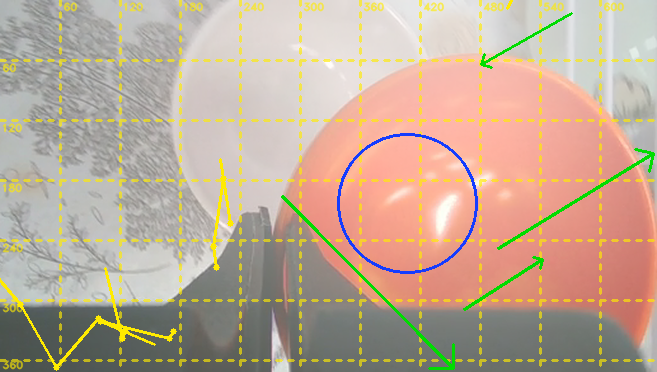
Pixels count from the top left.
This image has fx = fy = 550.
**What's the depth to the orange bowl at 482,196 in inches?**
6.8

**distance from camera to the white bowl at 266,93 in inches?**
10.7

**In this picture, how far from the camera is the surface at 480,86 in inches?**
6.2

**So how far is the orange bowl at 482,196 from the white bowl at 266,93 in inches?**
5.4

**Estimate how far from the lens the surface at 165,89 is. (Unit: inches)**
10.0

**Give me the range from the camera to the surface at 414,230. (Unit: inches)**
6.8

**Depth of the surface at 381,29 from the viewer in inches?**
9.5

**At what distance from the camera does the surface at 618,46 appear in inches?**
10.4

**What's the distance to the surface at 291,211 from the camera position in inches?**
5.4

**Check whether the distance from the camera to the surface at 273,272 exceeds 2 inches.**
Yes.

